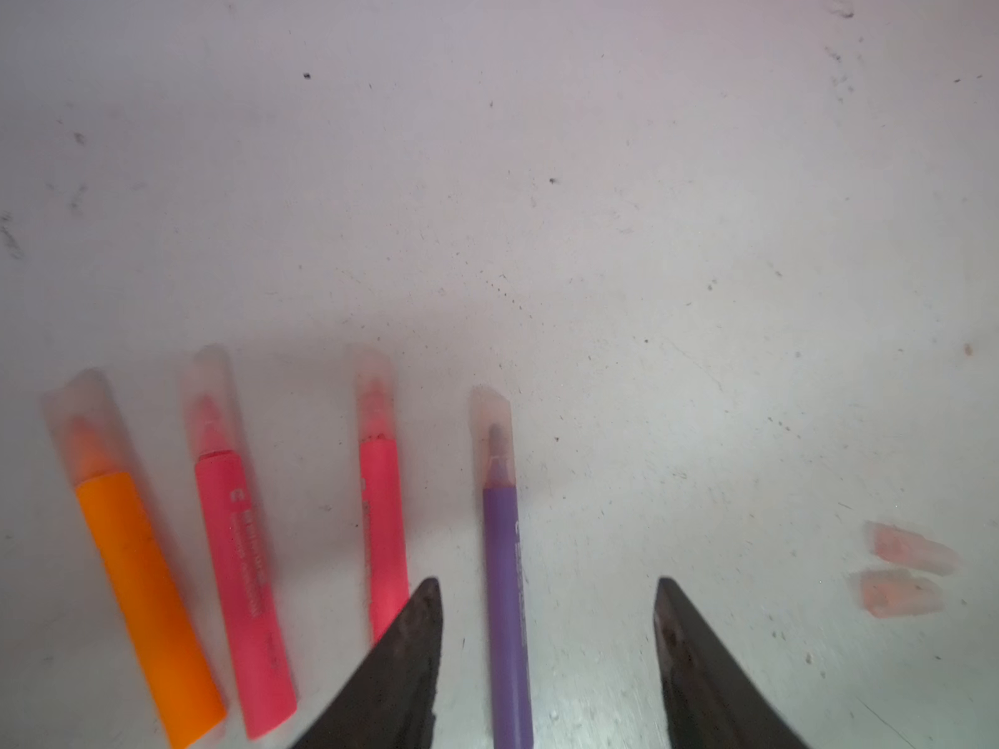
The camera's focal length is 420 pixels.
To line up with the purple pen at [506, 603], the gripper must shift left.
Measured from the fingertips, the capped orange pen at [138, 584] is 0.153 meters away.
The approach-axis offset between the TCP and the purple pen at [506, 603] is 0.051 meters.
